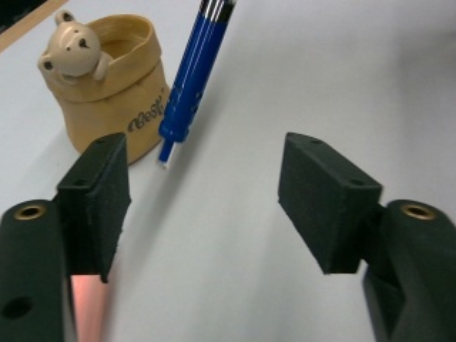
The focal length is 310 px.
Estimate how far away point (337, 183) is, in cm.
7.9
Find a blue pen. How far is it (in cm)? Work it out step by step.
Location: (211, 17)
Opposite edges: (177, 75), (204, 85)
Size in pixels = √((204 − 177)² + (85 − 75)²) = 29 px
Real size ≈ 1.6 cm
Depth = focal length × real size ÷ size in pixels = 310 × 1.6 ÷ 29 = 17.1 cm
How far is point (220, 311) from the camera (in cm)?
15.6
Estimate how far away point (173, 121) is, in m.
0.176
